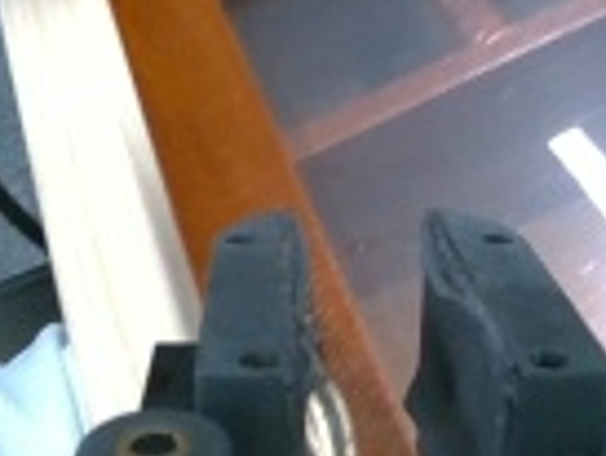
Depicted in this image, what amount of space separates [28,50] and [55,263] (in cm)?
9.1

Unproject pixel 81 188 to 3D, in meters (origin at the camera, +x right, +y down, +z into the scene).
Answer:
(-0.063, -0.011, 0.271)

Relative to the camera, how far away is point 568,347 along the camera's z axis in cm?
7.8

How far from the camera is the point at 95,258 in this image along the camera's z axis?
0.835ft

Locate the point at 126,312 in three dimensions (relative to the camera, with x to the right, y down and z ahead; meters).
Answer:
(-0.045, 0.021, 0.241)

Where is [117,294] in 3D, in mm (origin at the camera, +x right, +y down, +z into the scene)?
(-48, 17, 245)

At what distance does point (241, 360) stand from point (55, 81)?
0.240 m

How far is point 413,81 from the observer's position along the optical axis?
194mm

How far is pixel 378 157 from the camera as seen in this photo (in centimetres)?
18.8

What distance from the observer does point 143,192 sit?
26.3 centimetres

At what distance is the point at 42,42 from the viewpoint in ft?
1.033

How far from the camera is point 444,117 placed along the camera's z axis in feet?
0.621

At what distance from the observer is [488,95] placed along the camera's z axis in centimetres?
19.0

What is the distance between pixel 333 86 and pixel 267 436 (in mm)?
128

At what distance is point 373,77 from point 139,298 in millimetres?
87

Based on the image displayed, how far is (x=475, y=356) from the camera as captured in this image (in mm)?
84
